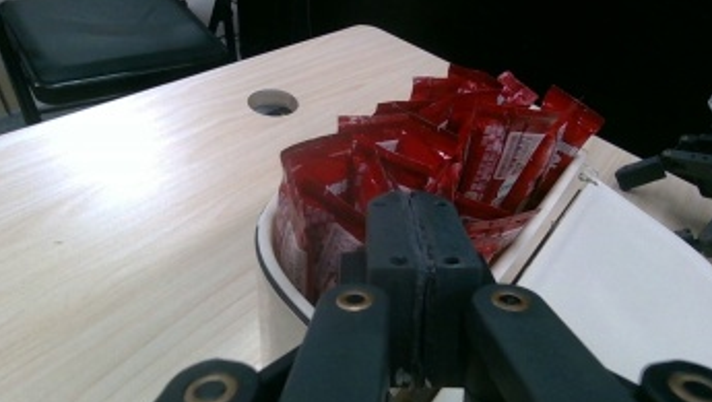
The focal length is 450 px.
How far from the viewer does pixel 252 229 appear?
1.058 ft

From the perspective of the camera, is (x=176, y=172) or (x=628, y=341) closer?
(x=628, y=341)

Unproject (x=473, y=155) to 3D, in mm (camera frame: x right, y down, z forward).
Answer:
(45, -17, 170)

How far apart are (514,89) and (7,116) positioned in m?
1.58

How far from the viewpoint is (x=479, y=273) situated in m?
0.08

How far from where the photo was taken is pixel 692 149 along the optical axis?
0.40 metres

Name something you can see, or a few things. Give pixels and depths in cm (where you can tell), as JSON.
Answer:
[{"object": "white cover", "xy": [638, 293], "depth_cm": 17.6}, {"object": "red packets", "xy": [461, 159]}]

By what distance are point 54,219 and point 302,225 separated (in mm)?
257

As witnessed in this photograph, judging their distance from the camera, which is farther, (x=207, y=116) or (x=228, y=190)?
(x=207, y=116)

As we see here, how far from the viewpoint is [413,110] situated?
0.17 meters

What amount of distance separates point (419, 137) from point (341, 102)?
1.044ft

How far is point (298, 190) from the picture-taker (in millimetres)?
129

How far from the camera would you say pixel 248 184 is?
1.169ft

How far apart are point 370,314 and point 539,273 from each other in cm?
12.0

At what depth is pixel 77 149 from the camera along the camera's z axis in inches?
13.91

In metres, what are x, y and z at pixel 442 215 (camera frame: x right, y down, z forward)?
(0.019, 0.003, 0.100)

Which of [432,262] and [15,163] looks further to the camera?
[15,163]

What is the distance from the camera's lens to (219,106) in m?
0.43
